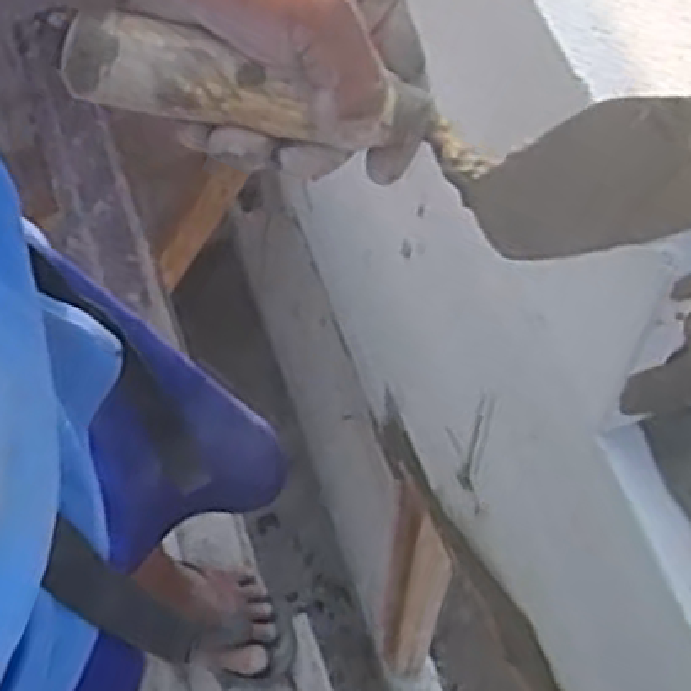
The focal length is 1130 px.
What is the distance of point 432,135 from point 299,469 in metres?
2.08

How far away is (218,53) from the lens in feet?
1.28

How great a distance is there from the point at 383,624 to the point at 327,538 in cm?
21.4

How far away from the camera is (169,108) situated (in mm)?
398

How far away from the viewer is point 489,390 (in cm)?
84.7

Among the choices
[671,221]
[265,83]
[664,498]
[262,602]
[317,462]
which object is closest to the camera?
[265,83]

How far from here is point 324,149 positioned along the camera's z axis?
0.41m

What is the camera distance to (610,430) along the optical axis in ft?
2.04

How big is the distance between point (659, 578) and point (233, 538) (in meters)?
0.68

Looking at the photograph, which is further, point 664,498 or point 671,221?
point 664,498

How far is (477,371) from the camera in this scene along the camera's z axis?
858 millimetres

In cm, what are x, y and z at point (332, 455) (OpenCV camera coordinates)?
(-2.7, 22.4, 231.9)

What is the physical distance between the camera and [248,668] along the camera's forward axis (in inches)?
45.45

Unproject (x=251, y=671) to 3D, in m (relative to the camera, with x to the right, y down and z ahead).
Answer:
(-0.096, 0.330, 1.156)

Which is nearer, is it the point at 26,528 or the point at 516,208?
the point at 26,528

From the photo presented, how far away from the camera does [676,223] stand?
17.64 inches

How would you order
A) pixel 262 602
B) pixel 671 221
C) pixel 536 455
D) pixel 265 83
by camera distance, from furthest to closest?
1. pixel 262 602
2. pixel 536 455
3. pixel 671 221
4. pixel 265 83

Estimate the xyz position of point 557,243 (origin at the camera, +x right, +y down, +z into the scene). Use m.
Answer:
(0.080, -0.039, 0.437)

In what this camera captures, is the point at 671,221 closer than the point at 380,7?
No

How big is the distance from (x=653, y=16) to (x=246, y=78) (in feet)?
0.68

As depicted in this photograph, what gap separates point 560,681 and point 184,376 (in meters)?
0.44

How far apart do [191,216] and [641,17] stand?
1.15m

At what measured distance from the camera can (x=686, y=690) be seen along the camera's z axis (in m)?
0.63
